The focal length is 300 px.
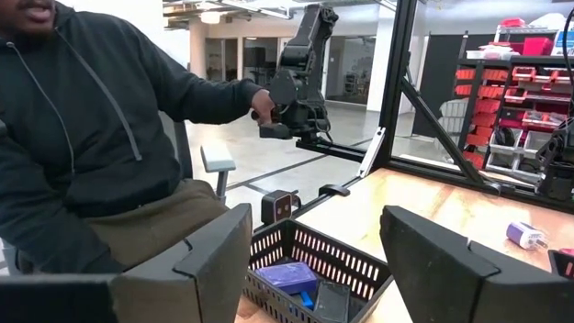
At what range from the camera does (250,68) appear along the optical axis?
4.567m

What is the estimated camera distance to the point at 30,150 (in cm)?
39.7

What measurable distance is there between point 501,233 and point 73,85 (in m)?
0.707

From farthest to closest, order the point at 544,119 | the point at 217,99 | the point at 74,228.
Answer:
the point at 544,119, the point at 217,99, the point at 74,228

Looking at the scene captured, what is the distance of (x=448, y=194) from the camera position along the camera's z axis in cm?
63.6

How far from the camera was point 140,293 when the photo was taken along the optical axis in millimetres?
40

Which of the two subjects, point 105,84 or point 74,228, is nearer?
point 74,228

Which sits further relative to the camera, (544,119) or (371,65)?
(371,65)

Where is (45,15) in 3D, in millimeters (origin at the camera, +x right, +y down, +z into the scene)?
(-333, -202, 407)

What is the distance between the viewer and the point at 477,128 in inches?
98.81

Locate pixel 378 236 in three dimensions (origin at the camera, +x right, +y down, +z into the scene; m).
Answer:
(0.144, 0.117, 0.465)

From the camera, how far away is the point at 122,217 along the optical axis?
460 millimetres

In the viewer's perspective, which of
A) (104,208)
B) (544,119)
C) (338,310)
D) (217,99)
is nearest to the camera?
(338,310)

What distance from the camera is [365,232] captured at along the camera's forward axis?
476 millimetres

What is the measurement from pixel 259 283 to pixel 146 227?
0.902 feet

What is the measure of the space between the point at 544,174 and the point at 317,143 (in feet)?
1.812

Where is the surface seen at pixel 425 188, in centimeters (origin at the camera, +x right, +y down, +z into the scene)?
(30.9, 6.1, 66.3)

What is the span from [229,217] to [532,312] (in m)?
0.072

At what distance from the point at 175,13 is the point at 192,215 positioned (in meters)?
4.906

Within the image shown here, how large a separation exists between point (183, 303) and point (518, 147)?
7.971 ft

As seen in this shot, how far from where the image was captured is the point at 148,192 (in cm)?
50.2

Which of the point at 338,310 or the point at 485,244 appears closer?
the point at 338,310

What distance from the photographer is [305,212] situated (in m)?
0.533
